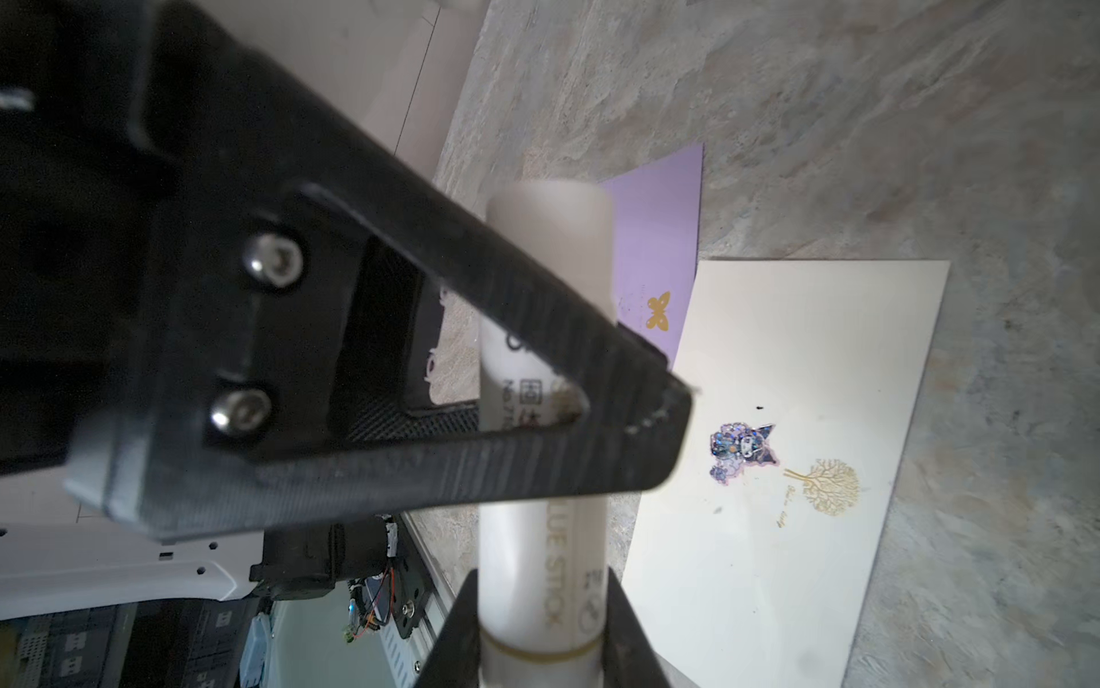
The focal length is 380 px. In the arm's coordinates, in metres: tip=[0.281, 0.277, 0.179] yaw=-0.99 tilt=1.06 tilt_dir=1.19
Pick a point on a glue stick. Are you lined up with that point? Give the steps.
Glue stick: pixel (543, 554)
Spot straight below the gripper: (747, 547)
Error right in the picture ≈ 0.026 m, after correcting for the viewing angle (in raw pixels, the point is left of the landing spot)
Error up in the picture ≈ 0.010 m
Picture right, in the arm's axes = (cos(yaw), sin(yaw)) = (cos(-0.99), sin(-0.99)) = (0.549, -0.836)
Picture up, in the arm's axes = (-sin(yaw), cos(yaw)) = (0.836, 0.549)
Move = error right · picture right + error up · picture up = 0.026 · (0.549, -0.836) + 0.010 · (0.836, 0.549) = (0.023, -0.016) m
New position = tip + move = (0.281, 0.277) + (0.023, -0.016) = (0.304, 0.261) m
Length of the move = √(0.023² + (-0.016)²) = 0.028 m
Lined up (within 0.02 m)? 0.028 ≥ 0.02, so no
